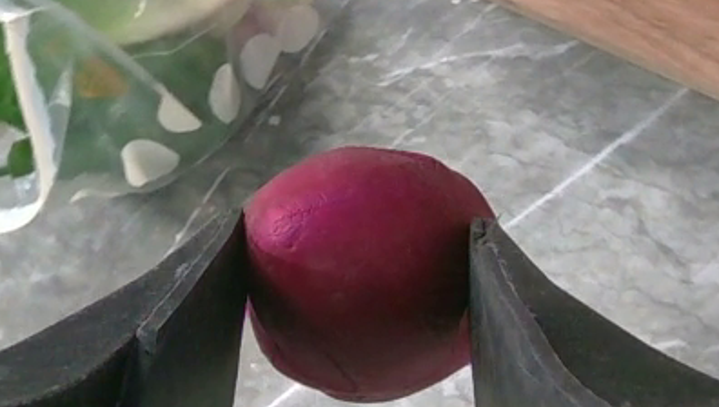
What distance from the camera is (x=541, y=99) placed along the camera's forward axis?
1.209 ft

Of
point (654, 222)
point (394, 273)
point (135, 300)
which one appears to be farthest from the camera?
point (654, 222)

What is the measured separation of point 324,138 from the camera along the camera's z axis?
425 mm

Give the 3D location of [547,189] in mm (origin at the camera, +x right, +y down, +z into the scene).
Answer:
(84, -6, 351)

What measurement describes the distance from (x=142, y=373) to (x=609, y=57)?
319 millimetres

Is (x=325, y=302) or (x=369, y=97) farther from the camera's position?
(x=369, y=97)

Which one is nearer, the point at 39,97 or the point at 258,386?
the point at 39,97

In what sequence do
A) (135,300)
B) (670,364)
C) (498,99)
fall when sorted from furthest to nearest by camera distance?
(498,99) > (135,300) > (670,364)

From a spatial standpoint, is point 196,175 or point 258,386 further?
point 196,175

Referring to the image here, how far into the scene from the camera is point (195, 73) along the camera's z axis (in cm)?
36.4

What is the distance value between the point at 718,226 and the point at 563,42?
0.380 feet

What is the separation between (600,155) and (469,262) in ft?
0.749

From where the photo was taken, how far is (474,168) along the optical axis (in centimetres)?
37.4

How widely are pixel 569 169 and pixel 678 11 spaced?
0.085 meters

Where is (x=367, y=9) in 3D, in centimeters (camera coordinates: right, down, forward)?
(0.5, -11.1, 44.4)

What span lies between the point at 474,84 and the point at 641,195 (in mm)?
103

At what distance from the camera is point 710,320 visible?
0.300 m

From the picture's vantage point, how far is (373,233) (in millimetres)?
131

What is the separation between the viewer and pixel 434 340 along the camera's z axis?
0.453 feet

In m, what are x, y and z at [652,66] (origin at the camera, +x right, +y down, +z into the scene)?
(0.129, -0.060, 0.338)

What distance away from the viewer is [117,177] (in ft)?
1.199

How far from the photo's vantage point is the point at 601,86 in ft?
1.167

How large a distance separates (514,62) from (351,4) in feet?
0.383
